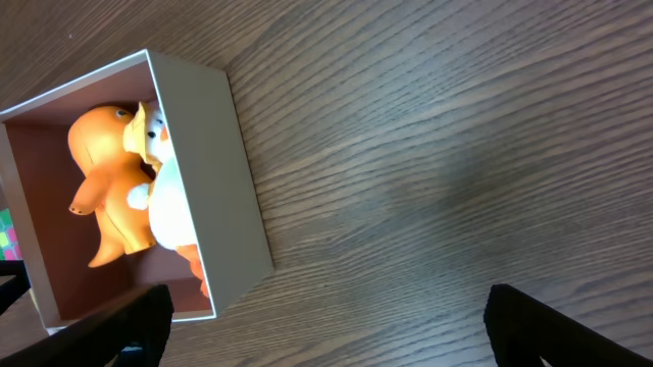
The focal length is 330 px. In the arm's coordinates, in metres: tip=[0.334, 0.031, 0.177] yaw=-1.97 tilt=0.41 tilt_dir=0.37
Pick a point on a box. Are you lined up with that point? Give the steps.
Box: at (42, 177)
Where the gripper would land: (391, 194)
Gap right in the picture ≈ -0.315 m
Gap up in the picture ≈ 0.009 m
Picture right, in the arm's axes = (cos(yaw), sin(yaw)) = (cos(-1.97), sin(-1.97)) = (-0.389, -0.921)
Picture up, in the arm's axes = (-sin(yaw), cos(yaw)) = (0.921, -0.389)
Move = gap right × picture right + gap up × picture up = -0.315 × (-0.389, -0.921) + 0.009 × (0.921, -0.389) = (0.131, 0.287) m
Target = tip + move = (0.334, 0.031) + (0.131, 0.287) = (0.465, 0.318) m
Length of the move = √(0.131² + 0.287²) = 0.315 m
Lined up (within 0.02 m)? 0.315 ≥ 0.02, so no
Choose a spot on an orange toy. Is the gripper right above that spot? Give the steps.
Orange toy: at (109, 167)
Where the gripper would land: (391, 194)
Gap right in the picture ≈ -0.241 m
Gap up in the picture ≈ 0.021 m
Picture right, in the arm's axes = (cos(yaw), sin(yaw)) = (cos(-1.97), sin(-1.97)) = (-0.389, -0.921)
Picture up, in the arm's axes = (-sin(yaw), cos(yaw)) = (0.921, -0.389)
Move = gap right × picture right + gap up × picture up = -0.241 × (-0.389, -0.921) + 0.021 × (0.921, -0.389) = (0.113, 0.214) m
Target = tip + move = (0.334, 0.031) + (0.113, 0.214) = (0.447, 0.245) m
Length of the move = √(0.113² + 0.214²) = 0.242 m
Lined up (within 0.02 m)? 0.242 ≥ 0.02, so no
